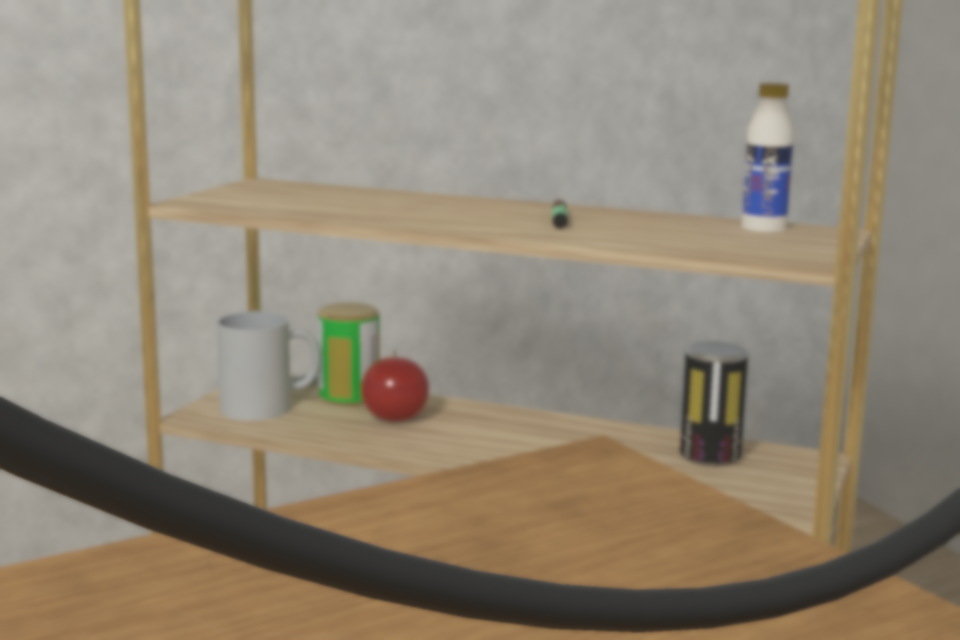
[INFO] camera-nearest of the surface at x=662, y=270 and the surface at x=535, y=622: the surface at x=535, y=622
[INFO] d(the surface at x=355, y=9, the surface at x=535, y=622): 246 centimeters
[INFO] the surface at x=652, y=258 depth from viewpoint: 125 centimeters
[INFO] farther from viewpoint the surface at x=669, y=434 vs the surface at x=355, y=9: the surface at x=355, y=9
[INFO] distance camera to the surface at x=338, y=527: 82 centimeters
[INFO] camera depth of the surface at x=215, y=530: 24 centimeters
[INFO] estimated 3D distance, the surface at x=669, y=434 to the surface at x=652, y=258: 32 centimeters
